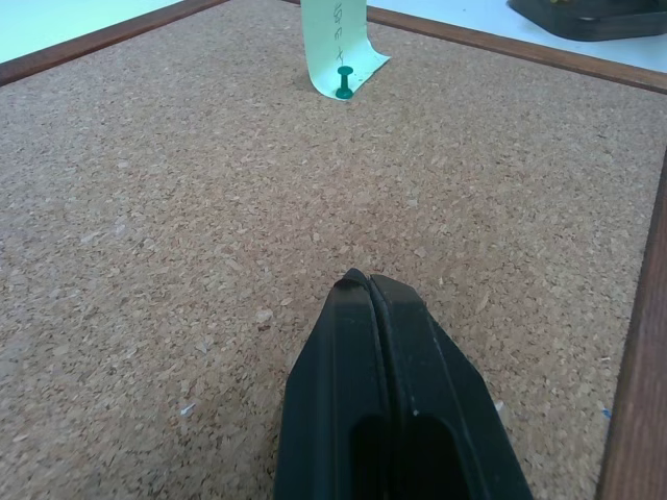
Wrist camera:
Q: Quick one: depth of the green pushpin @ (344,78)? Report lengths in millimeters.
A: The depth is 179 millimeters.
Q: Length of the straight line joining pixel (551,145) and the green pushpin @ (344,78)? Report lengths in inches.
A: It comes to 3.5 inches.
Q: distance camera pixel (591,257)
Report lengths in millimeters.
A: 119 millimeters, roughly.
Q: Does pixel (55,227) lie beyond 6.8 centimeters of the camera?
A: yep
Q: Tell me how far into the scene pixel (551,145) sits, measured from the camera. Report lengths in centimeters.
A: About 15.8 centimeters from the camera.
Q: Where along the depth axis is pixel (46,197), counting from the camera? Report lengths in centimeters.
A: About 13.3 centimeters from the camera.
